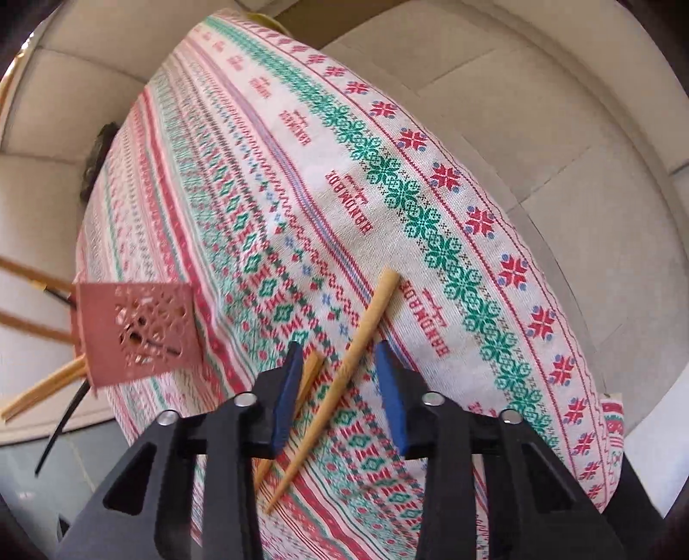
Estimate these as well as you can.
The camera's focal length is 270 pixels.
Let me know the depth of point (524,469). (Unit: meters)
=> 0.045 m.
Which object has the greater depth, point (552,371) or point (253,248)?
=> Point (253,248).
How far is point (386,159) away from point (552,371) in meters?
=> 0.143 m.
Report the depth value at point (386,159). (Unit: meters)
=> 0.131 m.
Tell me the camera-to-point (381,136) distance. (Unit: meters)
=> 0.132 m.
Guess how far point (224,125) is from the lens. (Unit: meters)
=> 0.184 m.
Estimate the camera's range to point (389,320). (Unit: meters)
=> 0.130 m.
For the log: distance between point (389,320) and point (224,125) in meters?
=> 0.208 m.
